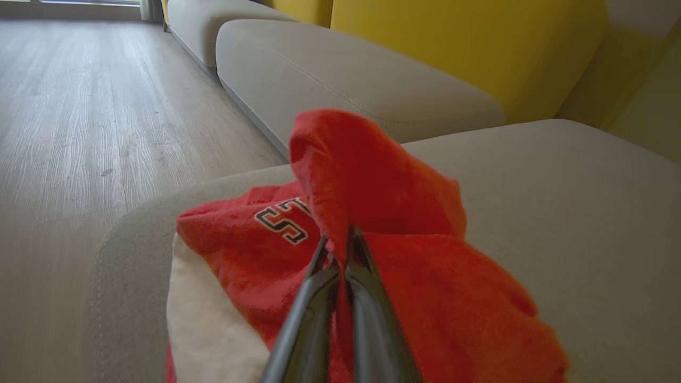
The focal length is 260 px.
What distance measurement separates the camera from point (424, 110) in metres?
0.557

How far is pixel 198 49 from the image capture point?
1.334 metres

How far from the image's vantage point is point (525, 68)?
77.1cm

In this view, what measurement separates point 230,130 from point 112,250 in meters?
0.936

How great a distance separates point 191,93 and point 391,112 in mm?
1155

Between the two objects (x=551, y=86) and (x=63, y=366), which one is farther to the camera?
(x=551, y=86)

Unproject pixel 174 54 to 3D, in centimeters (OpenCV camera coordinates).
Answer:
(-108.7, -90.3, 170.5)

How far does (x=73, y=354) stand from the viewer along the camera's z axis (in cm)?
40.6

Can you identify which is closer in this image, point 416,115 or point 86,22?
point 416,115

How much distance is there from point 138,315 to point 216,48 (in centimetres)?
130.2

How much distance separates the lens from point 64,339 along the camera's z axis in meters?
0.419

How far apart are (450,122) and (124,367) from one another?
63.2 cm

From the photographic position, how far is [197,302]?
5.12 inches

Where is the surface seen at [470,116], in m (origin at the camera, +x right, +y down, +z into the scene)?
(0.313, -0.179, 0.630)

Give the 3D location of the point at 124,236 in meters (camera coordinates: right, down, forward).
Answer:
(-0.166, 0.035, 0.200)

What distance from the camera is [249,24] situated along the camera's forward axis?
3.459 feet

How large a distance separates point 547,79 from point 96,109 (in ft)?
5.269

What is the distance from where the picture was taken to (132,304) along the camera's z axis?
16.0 centimetres

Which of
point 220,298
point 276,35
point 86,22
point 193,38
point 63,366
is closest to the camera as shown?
point 220,298

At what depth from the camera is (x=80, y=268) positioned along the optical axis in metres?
0.517

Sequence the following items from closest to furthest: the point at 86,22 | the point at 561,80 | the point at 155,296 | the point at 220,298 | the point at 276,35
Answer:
1. the point at 220,298
2. the point at 155,296
3. the point at 561,80
4. the point at 276,35
5. the point at 86,22

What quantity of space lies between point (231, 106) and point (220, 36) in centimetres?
28.6

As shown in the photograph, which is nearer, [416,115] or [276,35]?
[416,115]
